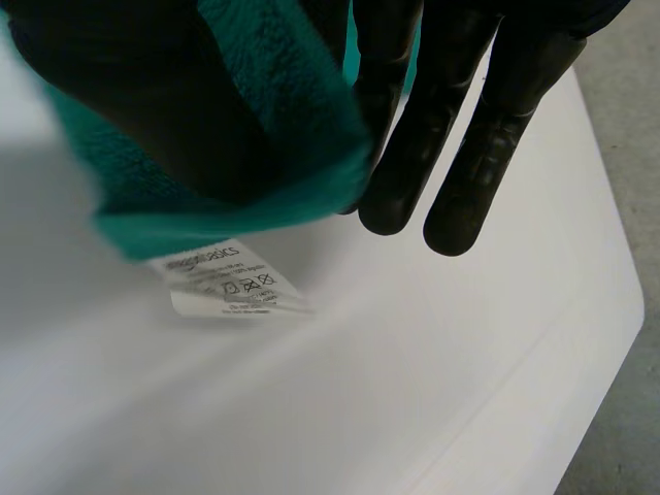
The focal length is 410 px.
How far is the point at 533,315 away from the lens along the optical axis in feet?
1.318

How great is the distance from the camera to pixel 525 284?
0.402 metres

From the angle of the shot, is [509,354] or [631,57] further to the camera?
[631,57]

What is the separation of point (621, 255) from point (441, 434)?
449 millimetres

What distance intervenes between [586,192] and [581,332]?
193 millimetres

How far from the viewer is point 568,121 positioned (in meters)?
0.532

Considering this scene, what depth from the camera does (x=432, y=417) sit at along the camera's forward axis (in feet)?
0.968

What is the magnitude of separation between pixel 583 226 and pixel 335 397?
430 mm

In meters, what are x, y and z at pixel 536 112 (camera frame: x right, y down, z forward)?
(0.249, -0.155, 0.477)

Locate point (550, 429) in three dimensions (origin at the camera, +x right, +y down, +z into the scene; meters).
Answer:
(0.218, 0.180, 0.391)

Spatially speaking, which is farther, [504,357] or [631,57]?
[631,57]

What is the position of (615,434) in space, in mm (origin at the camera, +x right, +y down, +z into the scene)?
(476, 314, 664)

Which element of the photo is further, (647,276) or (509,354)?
(647,276)

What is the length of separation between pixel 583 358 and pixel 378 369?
32.0 cm

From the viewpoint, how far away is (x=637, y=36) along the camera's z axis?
1.680 feet

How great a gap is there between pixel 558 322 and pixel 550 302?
0.025 m

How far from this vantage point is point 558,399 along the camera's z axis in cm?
40.7

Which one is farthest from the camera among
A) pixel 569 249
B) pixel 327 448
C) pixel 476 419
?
pixel 569 249

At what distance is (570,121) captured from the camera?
21.13 inches

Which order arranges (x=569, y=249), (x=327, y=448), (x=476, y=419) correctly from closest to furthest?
(x=327, y=448), (x=476, y=419), (x=569, y=249)

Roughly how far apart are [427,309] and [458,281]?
0.157 ft

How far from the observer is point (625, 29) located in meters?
0.518

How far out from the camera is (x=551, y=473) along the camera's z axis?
385 millimetres
